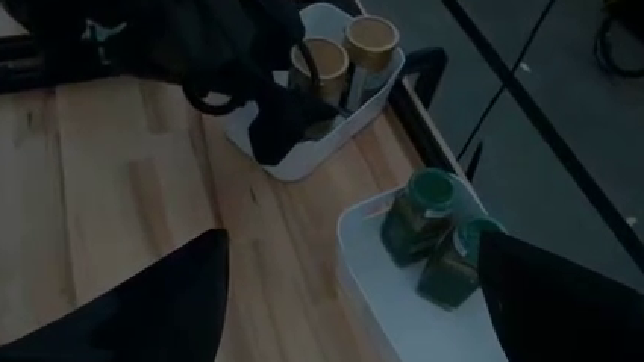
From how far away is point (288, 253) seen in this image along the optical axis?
0.497m

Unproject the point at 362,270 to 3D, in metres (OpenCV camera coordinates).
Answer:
(0.040, 0.088, 0.493)

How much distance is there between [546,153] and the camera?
1731 millimetres

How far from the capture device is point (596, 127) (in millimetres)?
1831

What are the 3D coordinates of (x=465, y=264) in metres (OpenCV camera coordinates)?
(0.119, 0.069, 0.414)

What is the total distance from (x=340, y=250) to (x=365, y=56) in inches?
7.95

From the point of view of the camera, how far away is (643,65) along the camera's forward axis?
2.042 m

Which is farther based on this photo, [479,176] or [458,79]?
[458,79]

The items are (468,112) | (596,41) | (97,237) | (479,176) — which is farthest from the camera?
(596,41)

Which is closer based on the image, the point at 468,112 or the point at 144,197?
the point at 144,197

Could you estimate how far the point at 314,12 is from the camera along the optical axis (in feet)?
1.895

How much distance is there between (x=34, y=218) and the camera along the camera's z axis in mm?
480

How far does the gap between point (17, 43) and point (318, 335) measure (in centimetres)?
48.9

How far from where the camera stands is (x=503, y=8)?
85.77 inches

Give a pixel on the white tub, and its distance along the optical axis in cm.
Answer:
(409, 330), 46.7 cm

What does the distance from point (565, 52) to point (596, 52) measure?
0.141 metres

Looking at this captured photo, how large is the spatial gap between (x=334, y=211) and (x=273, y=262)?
88 mm

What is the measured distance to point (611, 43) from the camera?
6.888 feet
